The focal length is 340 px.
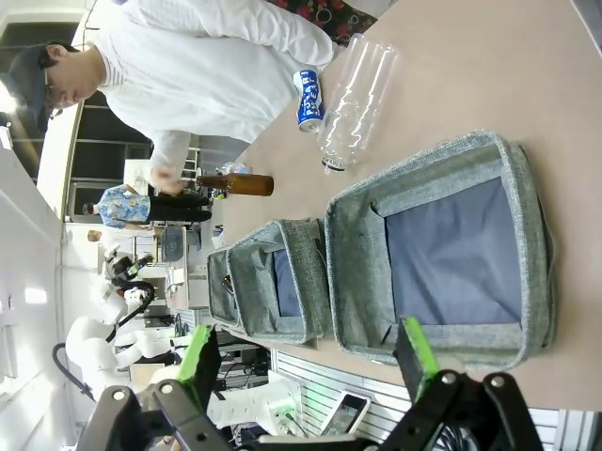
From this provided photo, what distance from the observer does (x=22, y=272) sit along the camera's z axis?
2992 mm

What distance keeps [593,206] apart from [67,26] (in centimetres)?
604.8

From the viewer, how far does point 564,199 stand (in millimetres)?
263

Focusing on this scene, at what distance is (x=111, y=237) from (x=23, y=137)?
7.141 feet

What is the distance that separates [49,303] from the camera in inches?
160.77

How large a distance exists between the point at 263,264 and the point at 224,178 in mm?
233

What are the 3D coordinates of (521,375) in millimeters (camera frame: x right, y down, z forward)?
(244, 159, 293)

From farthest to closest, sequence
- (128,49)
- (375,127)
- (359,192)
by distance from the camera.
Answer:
(128,49), (375,127), (359,192)

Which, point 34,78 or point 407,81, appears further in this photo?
point 34,78

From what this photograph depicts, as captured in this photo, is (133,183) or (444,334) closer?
(444,334)

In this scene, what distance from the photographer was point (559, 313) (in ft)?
0.865

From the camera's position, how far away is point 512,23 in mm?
291

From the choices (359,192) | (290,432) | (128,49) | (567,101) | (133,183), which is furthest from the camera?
(133,183)

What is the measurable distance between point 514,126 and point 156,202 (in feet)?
14.863

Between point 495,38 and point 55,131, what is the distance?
643.2 centimetres

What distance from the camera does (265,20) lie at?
0.622 m

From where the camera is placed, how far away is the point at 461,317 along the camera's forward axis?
1.210ft

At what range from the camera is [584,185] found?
243 millimetres

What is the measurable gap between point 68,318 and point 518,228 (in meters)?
6.314

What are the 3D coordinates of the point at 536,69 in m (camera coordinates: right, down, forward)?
(0.260, -0.178, 0.276)

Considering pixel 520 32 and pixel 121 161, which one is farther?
pixel 121 161

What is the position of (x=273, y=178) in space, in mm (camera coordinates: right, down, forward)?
(-71, -134, 855)

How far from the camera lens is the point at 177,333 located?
2644mm
